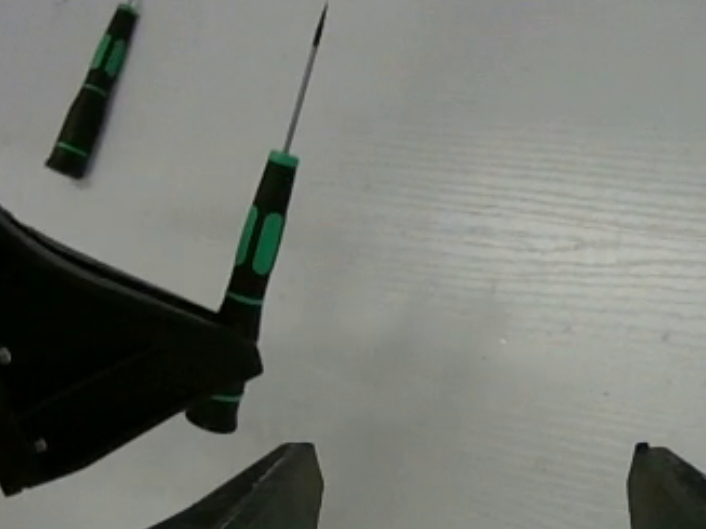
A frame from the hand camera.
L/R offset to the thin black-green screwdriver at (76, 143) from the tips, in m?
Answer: Left 0.209 m.
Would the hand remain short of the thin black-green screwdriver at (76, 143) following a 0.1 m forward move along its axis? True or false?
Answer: True.
